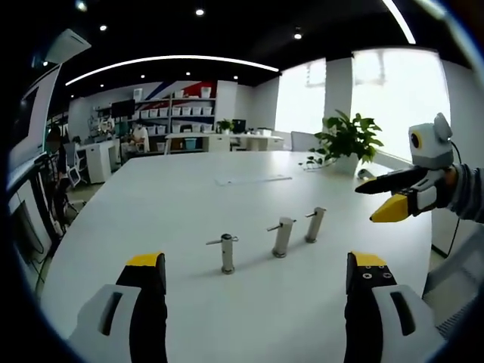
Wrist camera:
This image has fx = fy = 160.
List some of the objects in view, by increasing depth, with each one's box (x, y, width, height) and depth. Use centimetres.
1. white desk: [42, 151, 389, 212]; 25.5 cm
2. green potted plant: [306, 110, 77, 65]; 71.8 cm
3. office chair: [290, 132, 31, 19]; 170.8 cm
4. white desk: [165, 132, 119, 22]; 287.1 cm
5. green potted plant: [218, 119, 16, 16]; 330.1 cm
6. black monitor: [232, 119, 14, 15]; 377.4 cm
7. white storage bin: [159, 107, 9, 10]; 419.5 cm
8. white storage bin: [157, 126, 9, 9]; 434.9 cm
9. white storage bin: [182, 107, 9, 9]; 444.4 cm
10. white storage bin: [192, 107, 10, 9]; 460.7 cm
11. white storage bin: [201, 87, 11, 11]; 461.5 cm
12. white storage bin: [203, 107, 10, 9]; 477.3 cm

